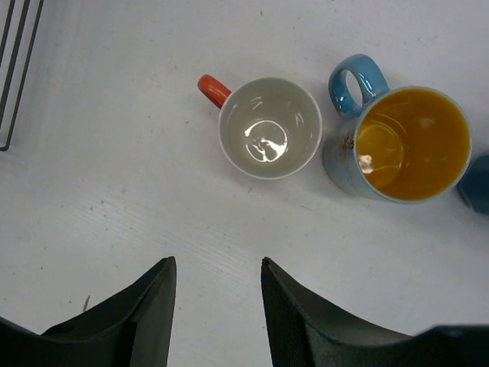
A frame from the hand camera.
<question>If the light blue cup @ (x=394, y=143) were nudged toward the picture's centre line, which way would it travel, right or left?</question>
<answer>Left.</answer>
<question>Which way do you tap the light blue cup @ (x=394, y=143), right or left in this view, to close the gap between it and the orange-red cup @ (x=270, y=127)?</question>
<answer>Left.</answer>
